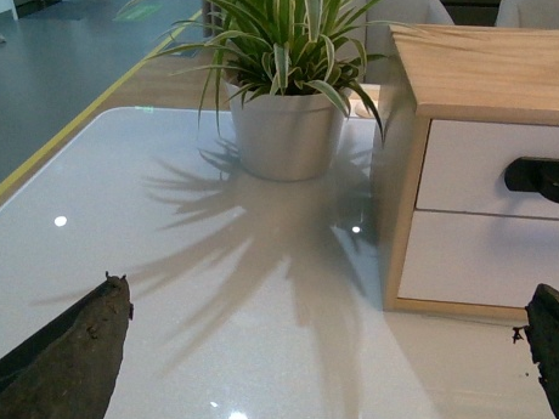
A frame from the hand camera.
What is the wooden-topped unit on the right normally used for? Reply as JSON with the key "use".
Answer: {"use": "storing small items"}
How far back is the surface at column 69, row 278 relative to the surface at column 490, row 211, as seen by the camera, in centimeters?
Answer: 11.5
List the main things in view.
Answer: Plant, pot, drawer unit, white table, gripper fingers
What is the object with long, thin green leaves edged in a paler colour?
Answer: A potted plant
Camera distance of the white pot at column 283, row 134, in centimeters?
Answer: 60.2
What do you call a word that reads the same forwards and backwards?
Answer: A palindrome
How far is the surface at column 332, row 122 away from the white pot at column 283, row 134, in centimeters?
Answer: 6.5
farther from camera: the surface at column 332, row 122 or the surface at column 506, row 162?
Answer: surface at column 332, row 122
